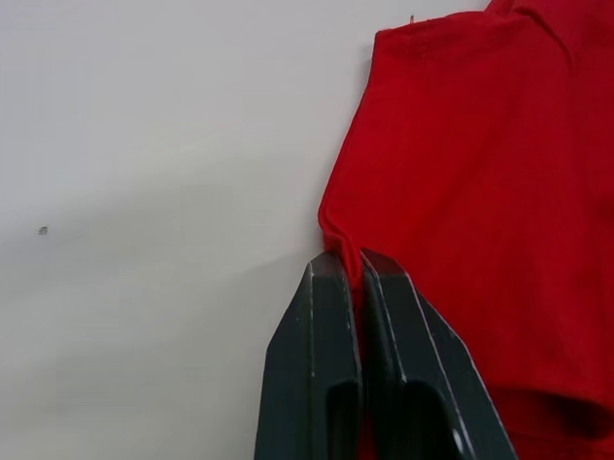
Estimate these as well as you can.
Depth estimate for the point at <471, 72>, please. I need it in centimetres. 14.0 centimetres.
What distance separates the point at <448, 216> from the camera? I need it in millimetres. 111 millimetres.
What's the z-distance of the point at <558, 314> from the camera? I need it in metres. 0.086 metres.
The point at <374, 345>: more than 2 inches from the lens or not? Yep.
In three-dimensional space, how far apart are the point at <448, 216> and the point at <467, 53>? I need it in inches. 2.9 inches.
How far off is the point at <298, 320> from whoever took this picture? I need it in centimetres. 6.6 centimetres.
